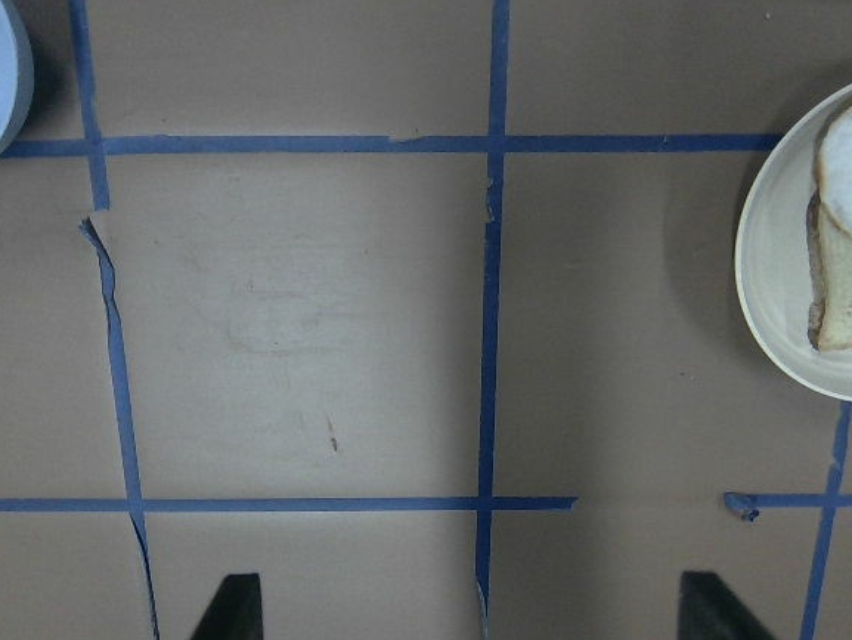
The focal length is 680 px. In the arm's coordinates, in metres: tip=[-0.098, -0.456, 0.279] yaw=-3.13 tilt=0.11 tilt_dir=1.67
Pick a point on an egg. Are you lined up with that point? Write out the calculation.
Egg: pixel (848, 155)
Spot straight below the gripper: (428, 336)
Gap right in the picture ≈ 0.237 m
Gap up in the picture ≈ 0.105 m
Picture right, in the arm's axes = (cos(yaw), sin(yaw)) = (cos(-3.13), sin(-3.13)) = (-1.000, -0.012)
Picture up, in the arm's axes = (-sin(yaw), cos(yaw)) = (0.012, -1.000)
Move = gap right × picture right + gap up × picture up = 0.237 × (-1.000, -0.012) + 0.105 × (0.012, -1.000) = (-0.236, -0.108) m
Target = tip + move = (-0.098, -0.456) + (-0.236, -0.108) = (-0.334, -0.564) m
Length of the move = √((-0.236)² + (-0.108)²) = 0.260 m
Lined up (within 0.02 m)? 0.260 ≥ 0.02, so no
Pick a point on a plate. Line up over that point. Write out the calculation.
Plate: pixel (773, 275)
Spot straight below the gripper: (428, 336)
Gap right in the picture ≈ 0.212 m
Gap up in the picture ≈ 0.036 m
Picture right, in the arm's axes = (cos(yaw), sin(yaw)) = (cos(-3.13), sin(-3.13)) = (-1.000, -0.012)
Picture up, in the arm's axes = (-sin(yaw), cos(yaw)) = (0.012, -1.000)
Move = gap right × picture right + gap up × picture up = 0.212 × (-1.000, -0.012) + 0.036 × (0.012, -1.000) = (-0.212, -0.039) m
Target = tip + move = (-0.098, -0.456) + (-0.212, -0.039) = (-0.310, -0.495) m
Length of the move = √((-0.212)² + (-0.039)²) = 0.216 m
Lined up before the move (within 0.02 m)? 0.216 ≥ 0.02, so no
